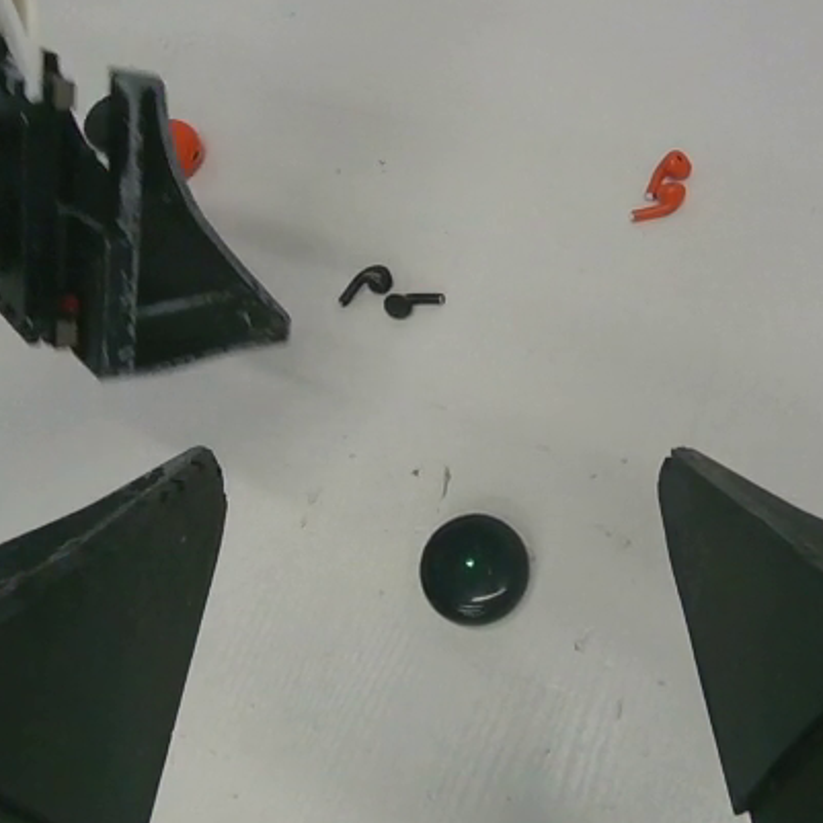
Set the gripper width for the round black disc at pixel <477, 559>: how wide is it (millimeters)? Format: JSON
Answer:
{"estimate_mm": 47}
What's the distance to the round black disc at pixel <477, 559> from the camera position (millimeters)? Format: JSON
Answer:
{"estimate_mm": 349}
